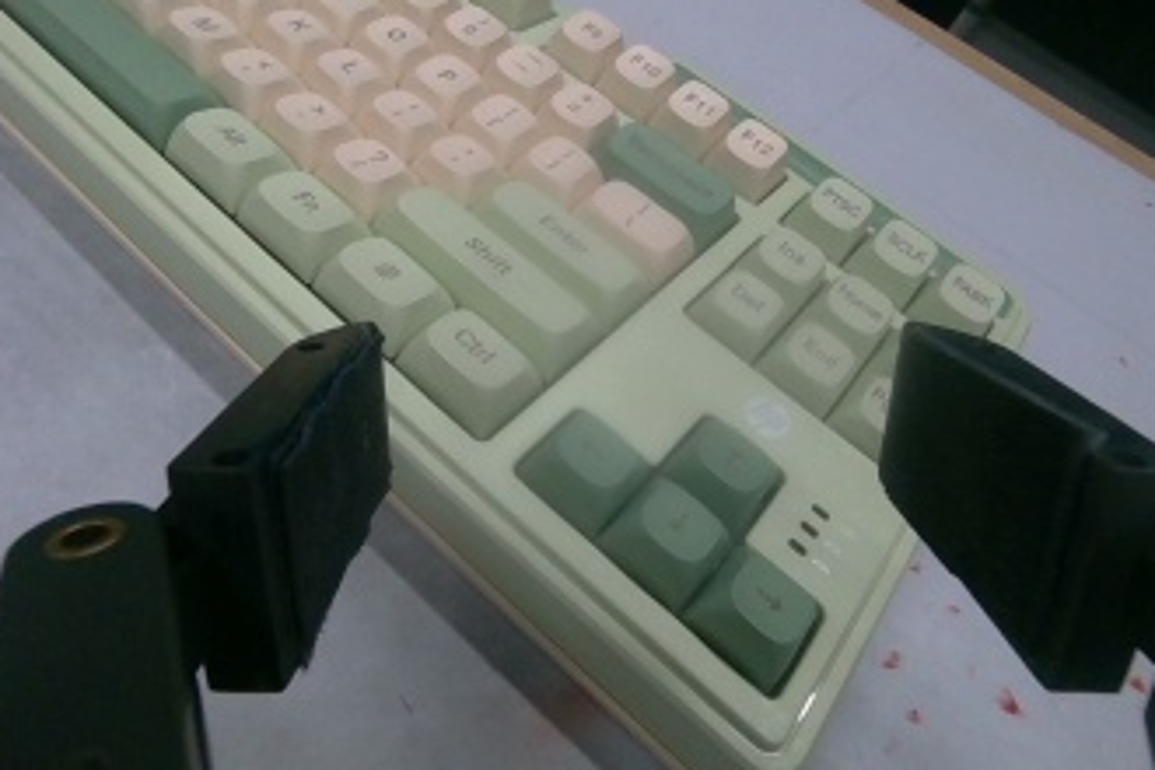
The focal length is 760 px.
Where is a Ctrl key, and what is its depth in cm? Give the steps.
Position in the image: (460, 362)
Endpoints: (426, 329), (516, 412)
Apparent size = sqrt((516 - 426)**2 + (412 - 329)**2) = 122 px
True size ~ 2.3 cm
Distance = focal length * true size / apparent size = 760 * 2.3 / 122 = 14.3 cm
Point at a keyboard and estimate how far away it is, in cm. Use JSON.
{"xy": [369, 134], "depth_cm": 17.5}
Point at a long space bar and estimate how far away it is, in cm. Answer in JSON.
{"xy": [131, 71], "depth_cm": 16.2}
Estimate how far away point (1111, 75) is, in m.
1.353
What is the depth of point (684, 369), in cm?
15.9
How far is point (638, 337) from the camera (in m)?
0.161
